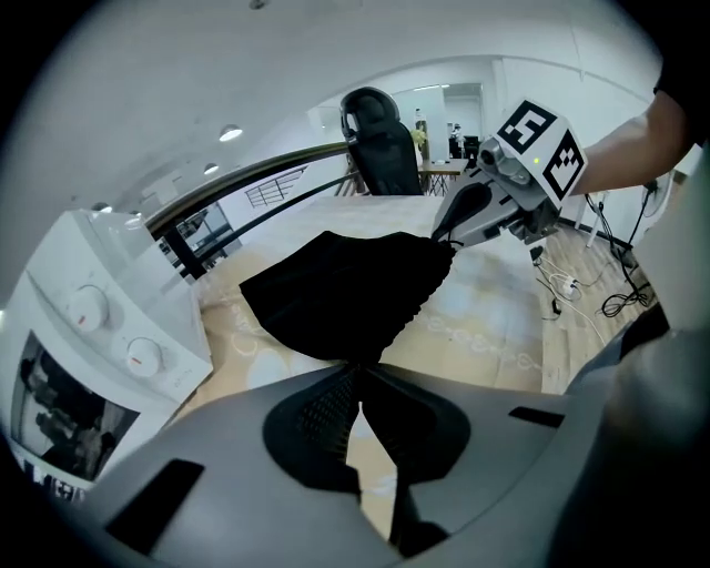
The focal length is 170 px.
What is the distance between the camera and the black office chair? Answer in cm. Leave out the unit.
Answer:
47.0
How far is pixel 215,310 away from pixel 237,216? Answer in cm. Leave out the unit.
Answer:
746.9
